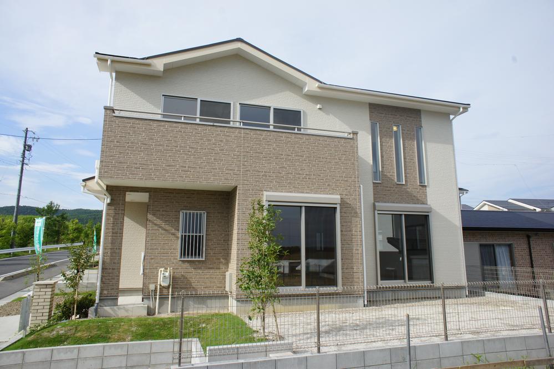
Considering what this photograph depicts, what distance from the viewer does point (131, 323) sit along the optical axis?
27.0 ft

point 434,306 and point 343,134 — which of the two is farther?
point 343,134

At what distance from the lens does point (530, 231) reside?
15445 mm

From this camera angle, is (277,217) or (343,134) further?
(343,134)

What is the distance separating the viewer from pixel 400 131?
13820mm

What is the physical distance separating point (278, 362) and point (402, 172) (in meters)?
9.72

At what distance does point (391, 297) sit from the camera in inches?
447

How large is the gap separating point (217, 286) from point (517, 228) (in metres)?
13.0

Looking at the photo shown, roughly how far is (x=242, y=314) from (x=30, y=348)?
4634 millimetres

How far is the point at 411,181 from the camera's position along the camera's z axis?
13.6 m

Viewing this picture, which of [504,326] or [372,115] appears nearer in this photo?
[504,326]

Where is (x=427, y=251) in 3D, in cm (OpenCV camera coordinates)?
(559, 247, 1298)

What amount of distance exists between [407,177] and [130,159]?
389 inches

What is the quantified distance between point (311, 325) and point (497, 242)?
1145cm

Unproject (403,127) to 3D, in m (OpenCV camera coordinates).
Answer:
(5.01, -2.24, 13.88)

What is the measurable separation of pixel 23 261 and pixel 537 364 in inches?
1204

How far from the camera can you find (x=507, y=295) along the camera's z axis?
468 inches

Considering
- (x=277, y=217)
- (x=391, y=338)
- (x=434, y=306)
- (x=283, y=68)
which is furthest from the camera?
(x=283, y=68)

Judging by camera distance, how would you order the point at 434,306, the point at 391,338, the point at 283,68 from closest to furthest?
1. the point at 391,338
2. the point at 434,306
3. the point at 283,68

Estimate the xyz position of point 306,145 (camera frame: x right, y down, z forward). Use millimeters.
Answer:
(918, -1212, 10945)

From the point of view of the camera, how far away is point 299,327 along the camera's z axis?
7414 millimetres

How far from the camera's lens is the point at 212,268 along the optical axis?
10.6 meters

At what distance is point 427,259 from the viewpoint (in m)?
12.9
